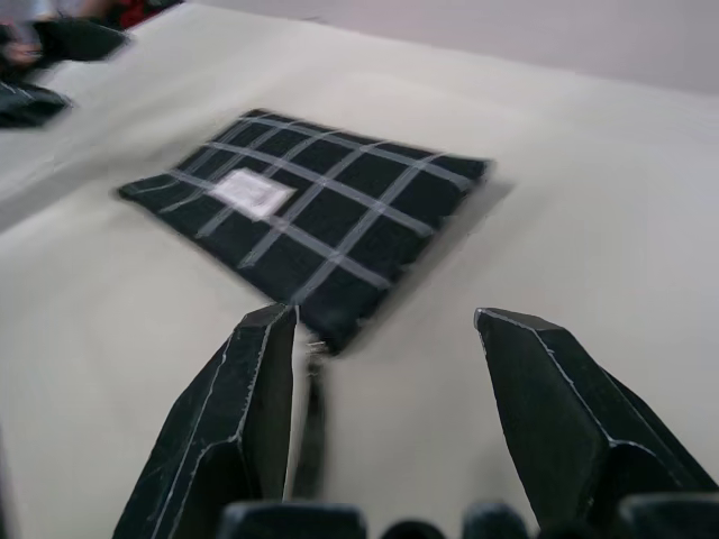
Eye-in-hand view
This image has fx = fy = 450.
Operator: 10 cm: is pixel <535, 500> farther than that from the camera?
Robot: no
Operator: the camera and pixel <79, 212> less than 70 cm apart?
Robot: yes
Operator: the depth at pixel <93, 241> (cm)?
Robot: roughly 32 cm
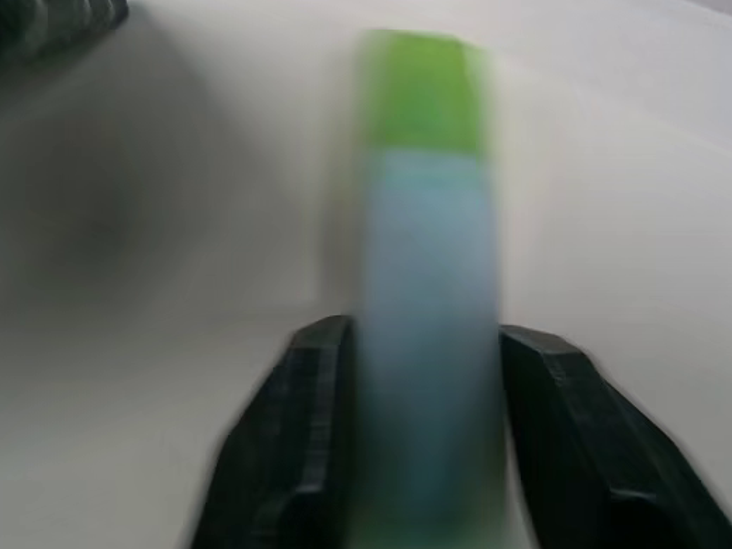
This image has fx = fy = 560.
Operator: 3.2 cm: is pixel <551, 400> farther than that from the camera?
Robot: yes
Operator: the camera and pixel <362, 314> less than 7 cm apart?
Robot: no
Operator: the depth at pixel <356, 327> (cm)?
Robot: roughly 9 cm
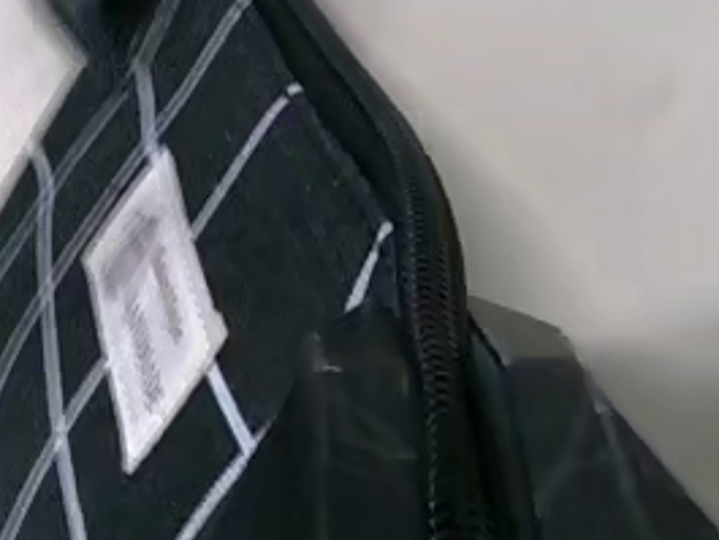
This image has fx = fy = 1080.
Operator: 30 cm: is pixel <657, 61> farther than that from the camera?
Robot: no
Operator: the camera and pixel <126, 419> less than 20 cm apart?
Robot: yes
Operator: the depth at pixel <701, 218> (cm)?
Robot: roughly 12 cm
